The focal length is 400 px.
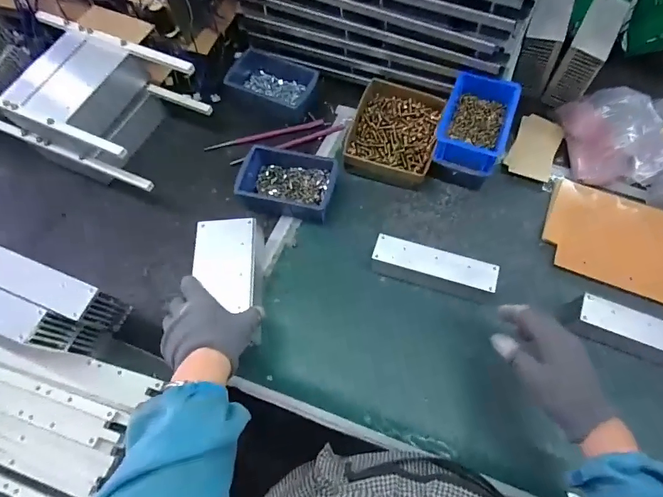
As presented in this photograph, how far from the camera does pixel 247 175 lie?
647mm

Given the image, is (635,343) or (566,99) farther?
(566,99)

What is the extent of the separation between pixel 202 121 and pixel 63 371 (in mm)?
458

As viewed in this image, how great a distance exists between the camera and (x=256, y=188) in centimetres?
66.1

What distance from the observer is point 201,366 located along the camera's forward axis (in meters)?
0.408

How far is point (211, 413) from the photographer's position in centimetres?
37.1

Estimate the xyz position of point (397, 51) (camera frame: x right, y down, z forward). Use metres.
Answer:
(0.112, -0.329, 0.661)

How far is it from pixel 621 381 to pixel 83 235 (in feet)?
2.809

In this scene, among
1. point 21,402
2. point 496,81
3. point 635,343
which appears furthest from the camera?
point 496,81

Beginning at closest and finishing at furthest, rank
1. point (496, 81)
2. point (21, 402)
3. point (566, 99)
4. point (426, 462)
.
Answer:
point (426, 462)
point (21, 402)
point (496, 81)
point (566, 99)

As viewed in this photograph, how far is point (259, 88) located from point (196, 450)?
0.623 meters

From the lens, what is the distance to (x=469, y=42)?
57.4cm

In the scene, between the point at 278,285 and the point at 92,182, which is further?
the point at 92,182

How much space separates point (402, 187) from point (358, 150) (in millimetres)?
97

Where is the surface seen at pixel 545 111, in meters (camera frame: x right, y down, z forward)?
(0.399, -0.255, 0.710)

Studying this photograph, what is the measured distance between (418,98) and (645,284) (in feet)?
1.524

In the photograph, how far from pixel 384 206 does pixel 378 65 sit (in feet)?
0.882

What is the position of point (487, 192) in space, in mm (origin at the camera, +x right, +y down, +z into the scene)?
(260, -94, 642)

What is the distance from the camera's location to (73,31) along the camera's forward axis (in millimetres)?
679

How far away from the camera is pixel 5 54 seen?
776mm

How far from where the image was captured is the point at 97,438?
51.6 centimetres

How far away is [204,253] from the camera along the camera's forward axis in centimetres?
56.8
